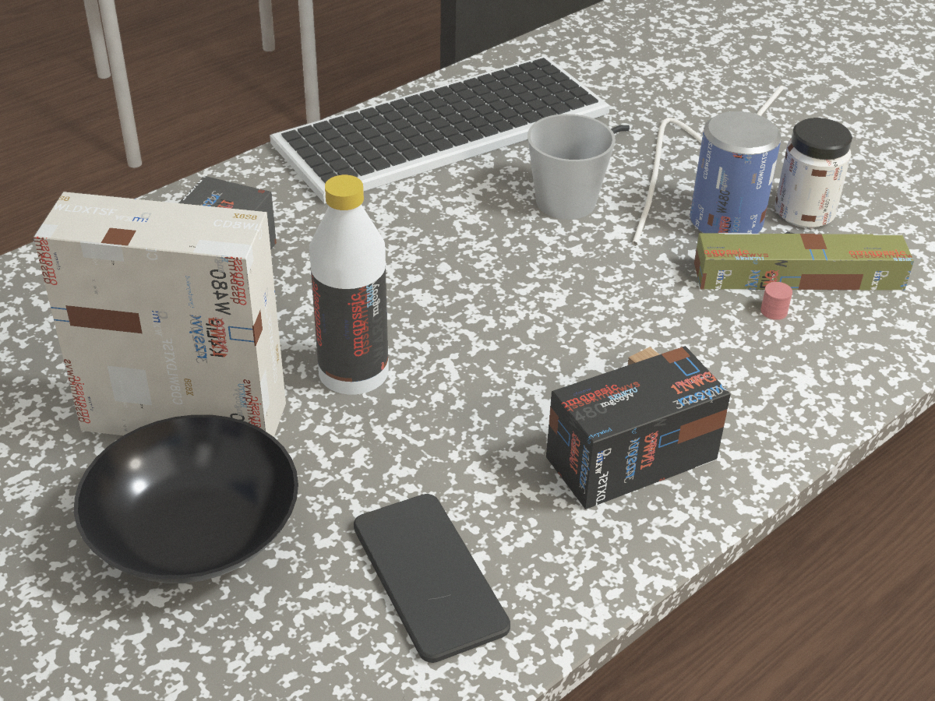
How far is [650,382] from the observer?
3.415ft

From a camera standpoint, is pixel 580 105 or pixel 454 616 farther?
pixel 580 105

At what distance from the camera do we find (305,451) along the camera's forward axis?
108.2 cm

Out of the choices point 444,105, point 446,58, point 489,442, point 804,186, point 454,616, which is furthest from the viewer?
point 446,58

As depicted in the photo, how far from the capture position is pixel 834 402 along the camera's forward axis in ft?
3.735

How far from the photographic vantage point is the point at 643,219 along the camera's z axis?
1328mm

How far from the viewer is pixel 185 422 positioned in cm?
104.8

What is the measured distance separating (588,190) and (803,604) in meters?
0.854

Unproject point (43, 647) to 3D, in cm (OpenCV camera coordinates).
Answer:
(-30.1, 21.1, 93.2)

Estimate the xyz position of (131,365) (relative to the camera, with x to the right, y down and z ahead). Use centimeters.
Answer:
(-26.5, 1.2, 103.5)

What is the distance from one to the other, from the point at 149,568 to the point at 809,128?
75.3 centimetres

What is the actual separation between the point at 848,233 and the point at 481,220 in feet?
1.215

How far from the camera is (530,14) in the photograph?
2.435 metres

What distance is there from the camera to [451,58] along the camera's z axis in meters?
2.367

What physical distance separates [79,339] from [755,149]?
639 millimetres

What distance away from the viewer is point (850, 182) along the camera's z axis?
4.572ft

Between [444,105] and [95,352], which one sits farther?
[444,105]
